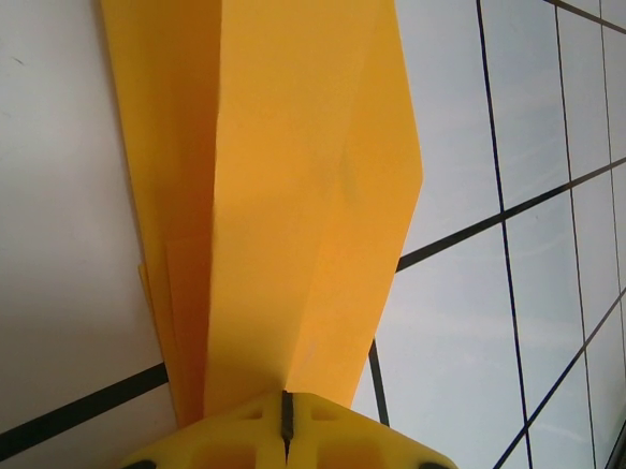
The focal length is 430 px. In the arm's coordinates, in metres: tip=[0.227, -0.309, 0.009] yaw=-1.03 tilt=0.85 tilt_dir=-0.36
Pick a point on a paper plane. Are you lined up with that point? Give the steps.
Paper plane: pixel (304, 215)
Spot straight below the gripper: (272, 409)
Error right in the image ≈ 0.002 m
Error up in the image ≈ 0.044 m
Image right, in the arm's axes = (cos(yaw), sin(yaw)) = (cos(-1.03), sin(-1.03)) = (0.515, -0.857)
Image up, in the arm's axes = (-sin(yaw), cos(yaw)) = (0.857, 0.515)
Move = error right × image right + error up × image up = 0.002 × (0.515, -0.857) + 0.044 × (0.857, 0.515) = (0.039, 0.021) m
Goal = tip + move = (0.227, -0.309) + (0.039, 0.021) = (0.266, -0.288) m
Length of the move = √(0.039² + 0.021²) = 0.044 m
Lined up (within 0.02 m)? 0.044 ≥ 0.02, so no
